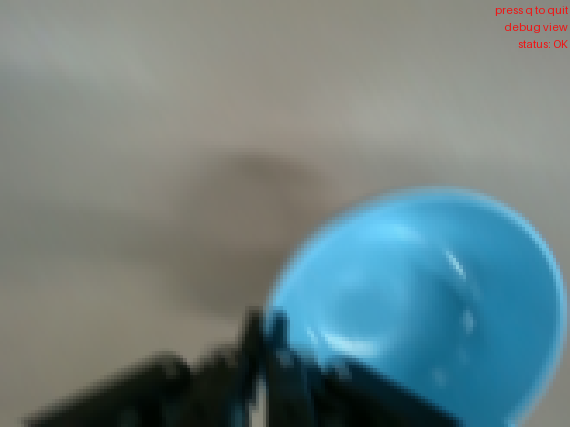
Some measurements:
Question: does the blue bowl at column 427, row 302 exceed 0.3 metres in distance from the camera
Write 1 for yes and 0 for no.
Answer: 0

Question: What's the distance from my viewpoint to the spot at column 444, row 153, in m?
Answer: ~0.260 metres

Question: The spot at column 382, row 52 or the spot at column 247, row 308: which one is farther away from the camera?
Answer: the spot at column 247, row 308

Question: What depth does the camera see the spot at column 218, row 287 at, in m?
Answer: ~0.269 metres

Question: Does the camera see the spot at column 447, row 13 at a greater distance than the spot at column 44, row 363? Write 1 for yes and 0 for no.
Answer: 0

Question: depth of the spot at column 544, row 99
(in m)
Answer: ~0.257 metres

